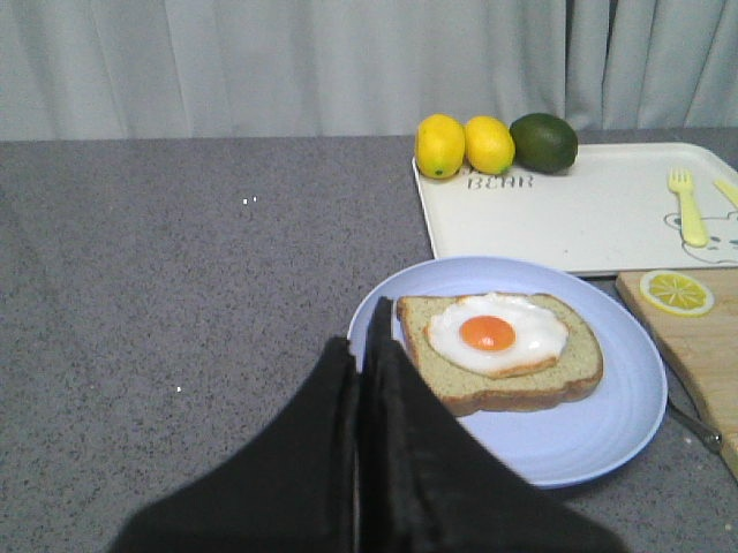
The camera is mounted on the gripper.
Operator: Tell me how far into the scene the yellow fork near (690,206) sits, measured from the camera.
A. 46.0 inches
B. 24.1 inches
Robot: B
Operator: Can you tell how far the pale blue plate near (611,426) is from the camera?
A. 23.8 inches
B. 15.3 inches
Robot: B
Operator: Between the white tray near (577,219) and the surface at (362,247), how far is it?
A. 9.2 inches
B. 4.7 inches
Robot: A
Operator: Between the surface at (106,282) and the fried egg near (498,336), which is at greater depth?
A. the fried egg near (498,336)
B. the surface at (106,282)
Robot: B
Operator: Estimate how far from the lens the white tray near (577,219) is.
A. 16.2 inches
B. 10.9 inches
C. 24.0 inches
D. 35.7 inches
Robot: C
Operator: Quick one: depth of the surface at (668,245)?
A. 22.4 inches
B. 14.4 inches
Robot: A
Operator: Does the surface at (362,247) lie beyond 13 inches of the camera?
A. No
B. Yes
Robot: B
